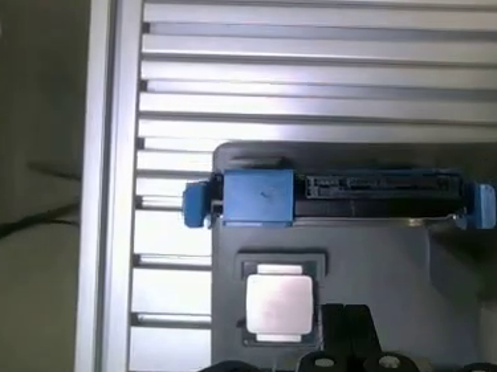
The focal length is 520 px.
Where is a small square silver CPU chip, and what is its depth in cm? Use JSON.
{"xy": [280, 299], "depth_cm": 32.5}
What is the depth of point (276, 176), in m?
0.192
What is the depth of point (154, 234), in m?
0.351
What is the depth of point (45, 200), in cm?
121.7
